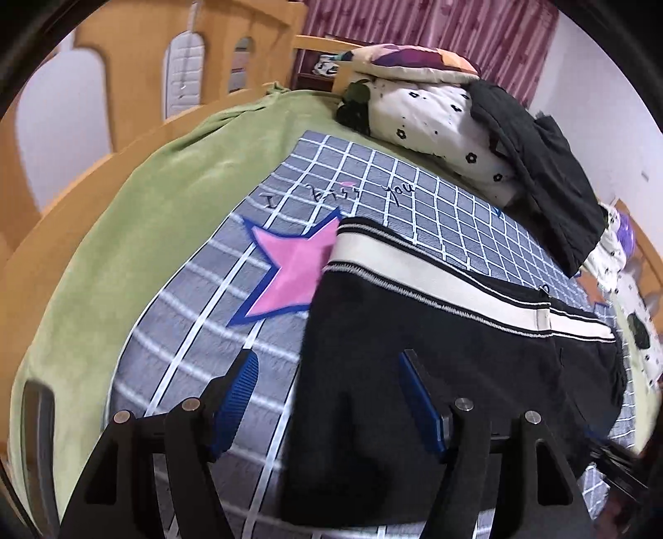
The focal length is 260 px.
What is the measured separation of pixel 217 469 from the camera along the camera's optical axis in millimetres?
115

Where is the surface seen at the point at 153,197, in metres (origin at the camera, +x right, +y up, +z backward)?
(-0.212, 0.110, -0.244)

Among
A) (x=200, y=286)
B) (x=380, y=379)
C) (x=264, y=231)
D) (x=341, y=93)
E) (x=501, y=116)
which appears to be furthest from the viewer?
(x=341, y=93)

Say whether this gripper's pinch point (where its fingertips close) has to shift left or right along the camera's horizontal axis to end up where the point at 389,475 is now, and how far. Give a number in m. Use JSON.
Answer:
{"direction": "right", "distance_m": 0.039}

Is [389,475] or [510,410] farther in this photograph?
[510,410]

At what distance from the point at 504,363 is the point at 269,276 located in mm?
243

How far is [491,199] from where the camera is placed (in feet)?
1.67

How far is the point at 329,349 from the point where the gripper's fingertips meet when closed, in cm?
4.7

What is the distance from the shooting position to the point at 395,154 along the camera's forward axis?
0.51 meters

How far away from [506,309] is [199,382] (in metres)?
0.31

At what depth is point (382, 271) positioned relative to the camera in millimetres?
208

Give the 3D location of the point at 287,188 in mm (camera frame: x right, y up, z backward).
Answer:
(-52, 128, -311)

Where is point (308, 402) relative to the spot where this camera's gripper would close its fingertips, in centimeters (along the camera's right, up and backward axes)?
(-1.2, -3.9, -2.3)

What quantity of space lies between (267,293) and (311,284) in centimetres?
4.1

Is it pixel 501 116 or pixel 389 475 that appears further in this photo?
pixel 501 116

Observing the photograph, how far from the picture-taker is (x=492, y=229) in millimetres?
400

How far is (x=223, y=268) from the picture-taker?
21.0 centimetres

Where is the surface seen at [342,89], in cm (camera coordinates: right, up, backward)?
(5.2, 69.0, -68.9)

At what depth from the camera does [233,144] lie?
366 mm

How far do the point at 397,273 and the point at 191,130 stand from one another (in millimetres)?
444

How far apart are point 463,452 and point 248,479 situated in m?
0.13

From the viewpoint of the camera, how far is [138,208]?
0.743 ft

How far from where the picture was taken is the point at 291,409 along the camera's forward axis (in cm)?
15.6

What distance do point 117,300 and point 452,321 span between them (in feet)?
0.97

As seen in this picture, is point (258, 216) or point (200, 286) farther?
point (258, 216)

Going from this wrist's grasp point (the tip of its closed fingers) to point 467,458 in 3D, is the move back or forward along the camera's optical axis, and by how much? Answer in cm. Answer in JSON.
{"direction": "back", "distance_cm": 8.2}

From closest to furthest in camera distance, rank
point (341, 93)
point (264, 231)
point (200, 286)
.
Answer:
point (200, 286) < point (264, 231) < point (341, 93)
